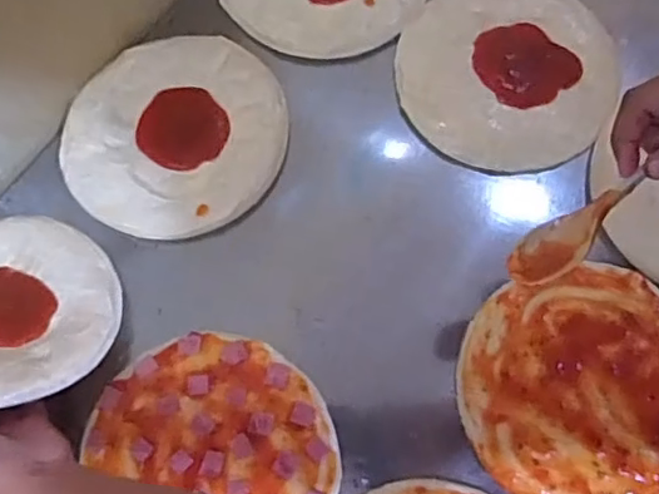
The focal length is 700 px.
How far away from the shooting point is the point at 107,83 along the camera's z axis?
2.129ft

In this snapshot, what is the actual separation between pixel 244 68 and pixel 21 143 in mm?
211

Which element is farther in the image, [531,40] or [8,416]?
[531,40]

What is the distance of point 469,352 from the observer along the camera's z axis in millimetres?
562

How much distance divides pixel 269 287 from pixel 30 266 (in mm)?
530

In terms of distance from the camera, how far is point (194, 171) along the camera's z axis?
0.62m

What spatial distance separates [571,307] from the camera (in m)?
0.57

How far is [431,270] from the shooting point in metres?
1.17

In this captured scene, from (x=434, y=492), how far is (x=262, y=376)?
15.9 centimetres

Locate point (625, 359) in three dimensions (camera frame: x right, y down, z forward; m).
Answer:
(0.234, 0.088, 0.547)

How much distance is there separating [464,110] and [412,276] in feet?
1.84

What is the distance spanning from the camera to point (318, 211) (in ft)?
3.69

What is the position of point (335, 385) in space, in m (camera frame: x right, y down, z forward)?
(0.009, 0.213, 1.072)

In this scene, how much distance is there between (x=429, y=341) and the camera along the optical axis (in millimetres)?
1145

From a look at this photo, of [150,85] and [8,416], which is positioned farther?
[150,85]

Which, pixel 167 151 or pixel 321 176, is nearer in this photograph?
pixel 167 151

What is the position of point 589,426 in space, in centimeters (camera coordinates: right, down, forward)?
(20.2, 14.0, 53.8)

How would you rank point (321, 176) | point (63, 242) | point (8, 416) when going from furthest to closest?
1. point (321, 176)
2. point (63, 242)
3. point (8, 416)

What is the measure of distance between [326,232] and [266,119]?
1.683 feet

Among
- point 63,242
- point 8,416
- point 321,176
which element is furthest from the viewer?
point 321,176

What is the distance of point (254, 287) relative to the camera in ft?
3.56

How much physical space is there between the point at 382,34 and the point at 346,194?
488mm

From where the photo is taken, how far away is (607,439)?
53.5 cm
